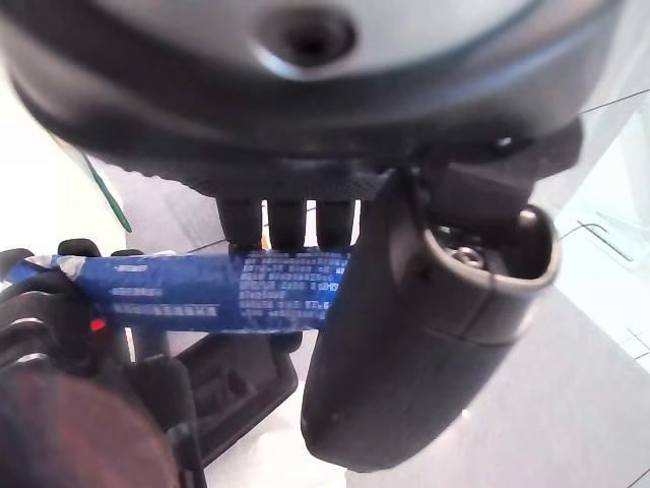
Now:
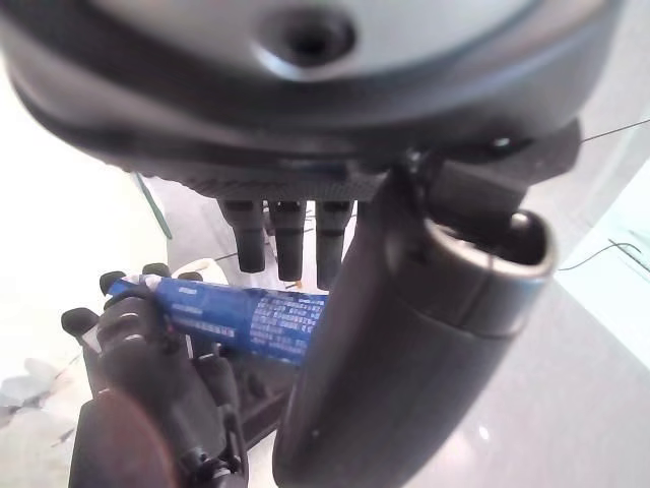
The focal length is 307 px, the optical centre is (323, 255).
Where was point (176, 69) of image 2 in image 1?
on the gripper
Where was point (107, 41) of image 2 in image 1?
on the gripper
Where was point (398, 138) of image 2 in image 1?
on the gripper
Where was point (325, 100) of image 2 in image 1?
on the gripper
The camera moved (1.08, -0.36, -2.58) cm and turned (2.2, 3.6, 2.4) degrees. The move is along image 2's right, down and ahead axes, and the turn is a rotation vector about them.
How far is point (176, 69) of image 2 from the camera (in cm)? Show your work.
In image 1: it moves with the camera, so can't triangulate
Estimated depth ≈ 4.5 cm
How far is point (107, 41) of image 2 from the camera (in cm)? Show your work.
In image 1: it moves with the camera, so can't triangulate
Estimated depth ≈ 4.3 cm
